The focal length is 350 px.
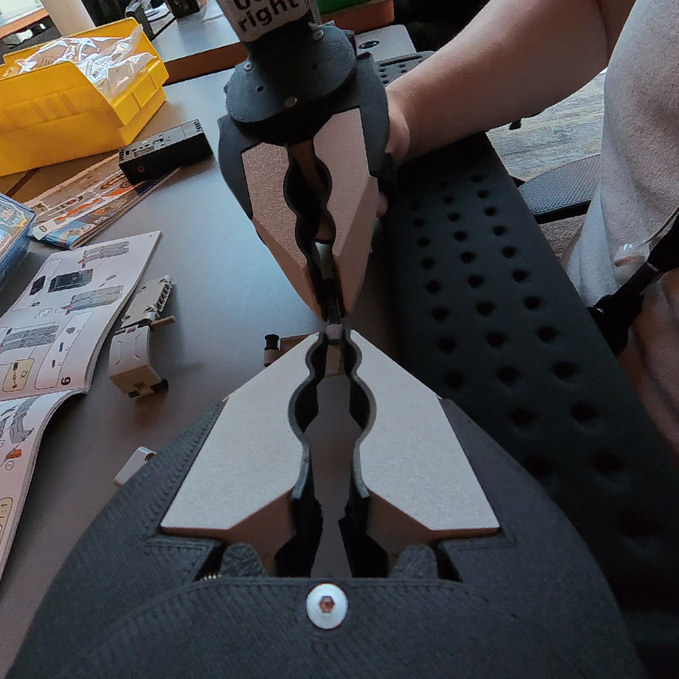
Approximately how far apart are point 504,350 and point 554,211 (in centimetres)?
31.9

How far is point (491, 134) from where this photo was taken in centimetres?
178.8

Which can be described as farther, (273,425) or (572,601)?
(273,425)

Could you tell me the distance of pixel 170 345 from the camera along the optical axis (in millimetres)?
245

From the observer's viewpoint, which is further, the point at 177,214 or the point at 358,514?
the point at 177,214

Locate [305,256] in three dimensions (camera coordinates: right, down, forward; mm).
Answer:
(-16, -36, 160)

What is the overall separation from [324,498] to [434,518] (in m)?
0.107

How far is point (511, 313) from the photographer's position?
0.181 meters

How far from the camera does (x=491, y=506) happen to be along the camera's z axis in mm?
66

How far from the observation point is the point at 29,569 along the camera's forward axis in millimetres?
162

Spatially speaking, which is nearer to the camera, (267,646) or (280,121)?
(267,646)

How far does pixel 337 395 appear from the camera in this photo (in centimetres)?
19.4

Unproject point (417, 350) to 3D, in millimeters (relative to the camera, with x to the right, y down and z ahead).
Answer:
(40, 7, 178)

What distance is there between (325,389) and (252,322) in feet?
0.267

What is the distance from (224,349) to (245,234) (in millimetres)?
132

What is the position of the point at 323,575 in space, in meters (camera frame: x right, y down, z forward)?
(-0.007, 0.100, 0.138)

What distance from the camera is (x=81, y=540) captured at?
0.060m

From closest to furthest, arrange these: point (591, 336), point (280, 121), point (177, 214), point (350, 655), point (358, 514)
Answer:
point (350, 655), point (358, 514), point (591, 336), point (280, 121), point (177, 214)

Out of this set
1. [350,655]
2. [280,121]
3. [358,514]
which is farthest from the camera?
[280,121]

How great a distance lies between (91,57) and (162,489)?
72.7 cm

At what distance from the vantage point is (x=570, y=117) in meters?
1.759

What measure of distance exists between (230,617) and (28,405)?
0.246 metres

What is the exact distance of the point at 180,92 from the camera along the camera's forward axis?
0.655 meters
